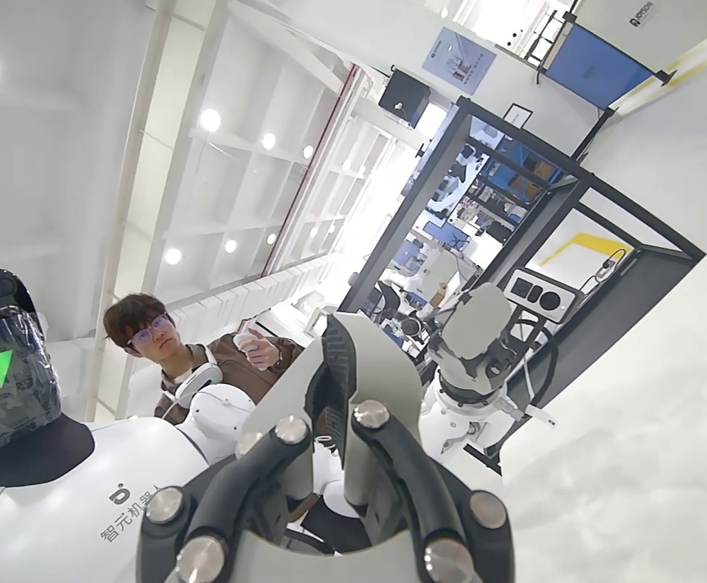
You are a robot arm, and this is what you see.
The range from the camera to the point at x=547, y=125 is 3.2 m.
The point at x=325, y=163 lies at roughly 5.0 m from the camera.
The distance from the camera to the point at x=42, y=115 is 2.3 m.
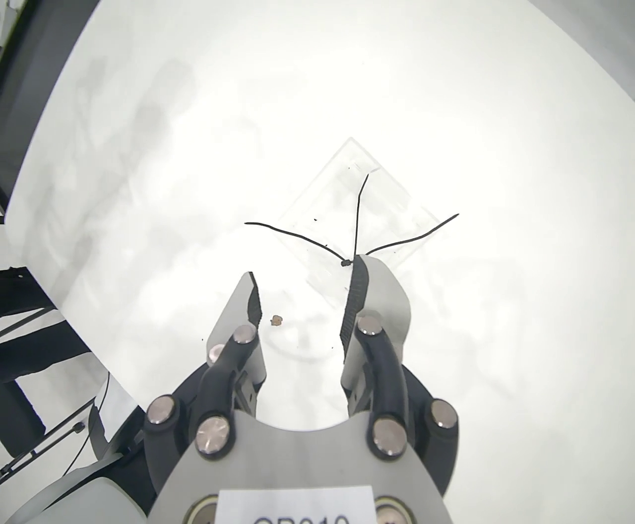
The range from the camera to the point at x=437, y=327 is 0.2 m.
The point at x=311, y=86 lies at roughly 0.2 m from the camera.
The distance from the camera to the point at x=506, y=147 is 0.2 m.
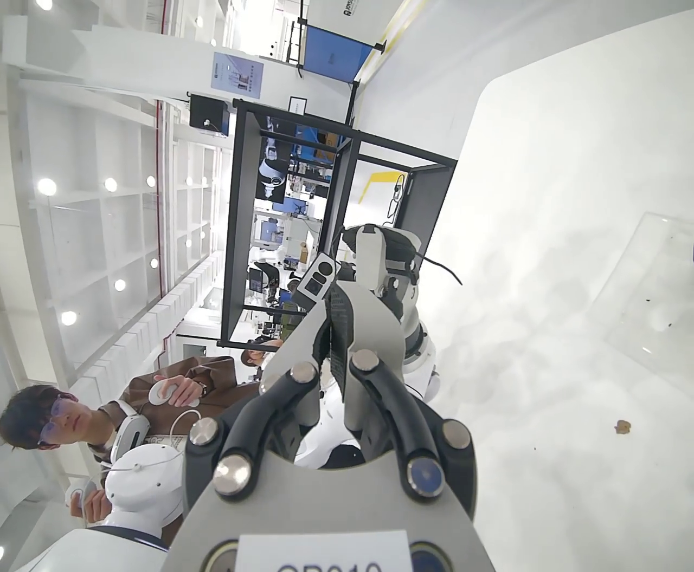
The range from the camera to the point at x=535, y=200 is 0.3 m.
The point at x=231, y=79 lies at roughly 2.9 m from the camera.
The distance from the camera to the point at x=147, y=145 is 3.9 m.
